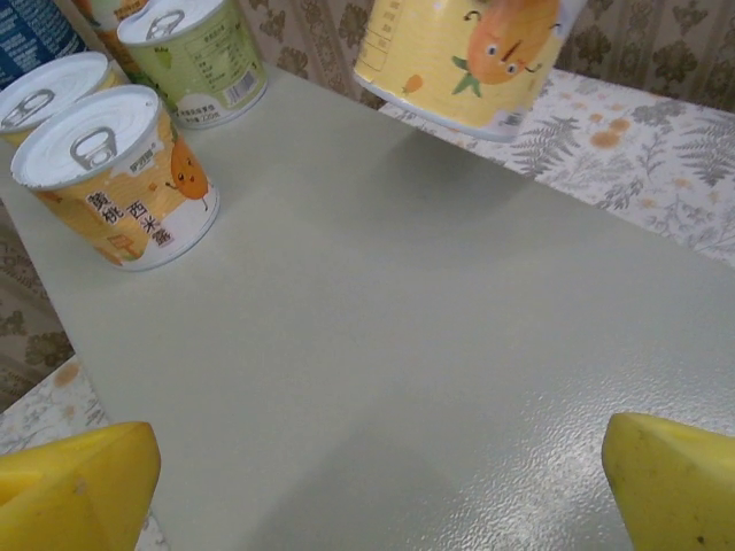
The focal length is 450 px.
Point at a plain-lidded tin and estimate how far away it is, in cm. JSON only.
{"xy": [110, 165], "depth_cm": 19.1}
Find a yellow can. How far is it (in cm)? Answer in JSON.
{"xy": [465, 63], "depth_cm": 15.5}
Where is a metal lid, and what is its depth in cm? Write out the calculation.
Position in the image: (77, 144)
Edges: (17, 181), (156, 96)
Apparent span = √((156 - 17)² + (181 - 96)²) = 163 px
Physical span ≈ 7.4 cm
Depth = focal length · physical span / apparent span = 450 · 7.4 / 163 = 20.4 cm
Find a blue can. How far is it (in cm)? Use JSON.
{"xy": [37, 35], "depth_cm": 27.3}
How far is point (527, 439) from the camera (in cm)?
14.4
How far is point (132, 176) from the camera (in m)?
0.202
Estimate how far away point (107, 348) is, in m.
0.210
